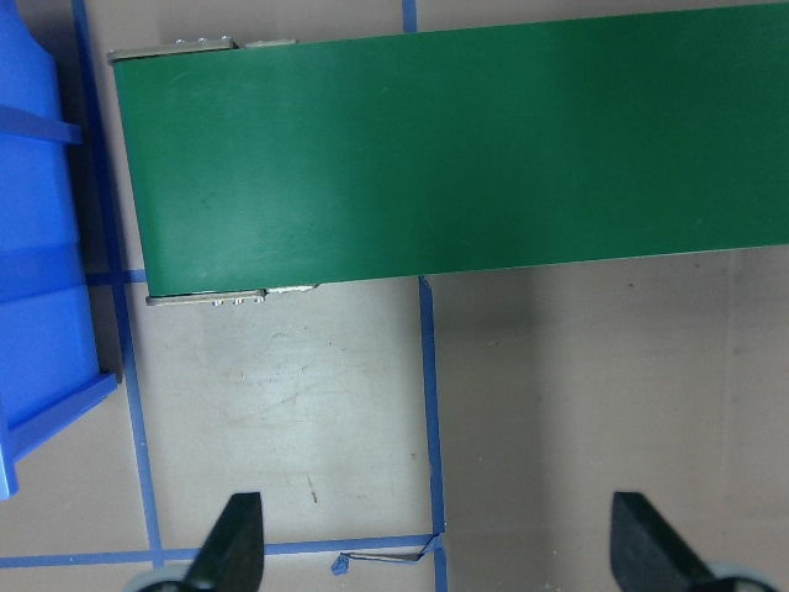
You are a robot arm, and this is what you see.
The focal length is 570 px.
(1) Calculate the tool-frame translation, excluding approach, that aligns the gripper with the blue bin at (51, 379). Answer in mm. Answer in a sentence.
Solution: It's 249 millimeters to the left and 23 millimeters down in the gripper's frame.
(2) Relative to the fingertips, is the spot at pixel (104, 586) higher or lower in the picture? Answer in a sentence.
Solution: In the picture, the spot at pixel (104, 586) appears lower than the fingertips.
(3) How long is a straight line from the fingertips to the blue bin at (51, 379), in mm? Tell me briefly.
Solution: roughly 335 millimeters
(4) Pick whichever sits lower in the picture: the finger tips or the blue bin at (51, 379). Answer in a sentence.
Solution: The finger tips are lower in the picture.
